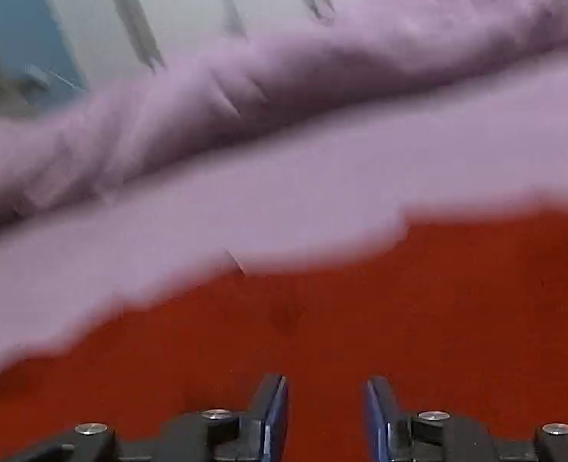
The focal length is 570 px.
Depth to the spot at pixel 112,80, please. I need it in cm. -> About 250.6cm.
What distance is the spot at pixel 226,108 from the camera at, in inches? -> About 35.5in.
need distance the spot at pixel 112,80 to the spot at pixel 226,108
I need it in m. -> About 1.825m.
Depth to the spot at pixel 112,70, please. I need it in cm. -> About 248.7cm.
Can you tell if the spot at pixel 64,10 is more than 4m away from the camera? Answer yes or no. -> No.
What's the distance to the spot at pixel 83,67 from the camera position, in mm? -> About 2526mm.
